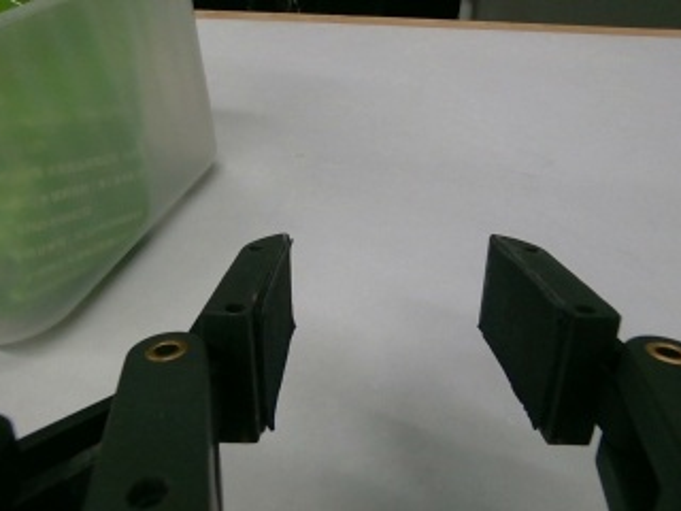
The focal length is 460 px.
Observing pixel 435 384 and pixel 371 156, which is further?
pixel 371 156

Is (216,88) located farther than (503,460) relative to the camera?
Yes

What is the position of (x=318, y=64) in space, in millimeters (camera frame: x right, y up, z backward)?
(-15, 126, -306)

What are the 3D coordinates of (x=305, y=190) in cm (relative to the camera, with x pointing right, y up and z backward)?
(-1.6, 2.9, -20.7)

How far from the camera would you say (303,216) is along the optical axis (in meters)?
0.194

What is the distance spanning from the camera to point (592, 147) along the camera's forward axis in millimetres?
215

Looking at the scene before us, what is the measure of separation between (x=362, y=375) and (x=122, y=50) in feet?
0.421

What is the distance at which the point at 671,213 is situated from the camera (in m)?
0.179

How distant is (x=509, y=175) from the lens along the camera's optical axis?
205mm

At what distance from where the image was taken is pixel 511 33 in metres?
0.323

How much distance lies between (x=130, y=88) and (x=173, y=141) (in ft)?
0.102

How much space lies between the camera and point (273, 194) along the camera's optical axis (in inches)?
8.14

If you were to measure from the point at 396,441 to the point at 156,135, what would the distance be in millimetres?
138

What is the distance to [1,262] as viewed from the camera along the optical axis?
130 millimetres

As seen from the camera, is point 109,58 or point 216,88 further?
point 216,88

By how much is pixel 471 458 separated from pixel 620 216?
120mm

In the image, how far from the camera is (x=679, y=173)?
19.7 centimetres
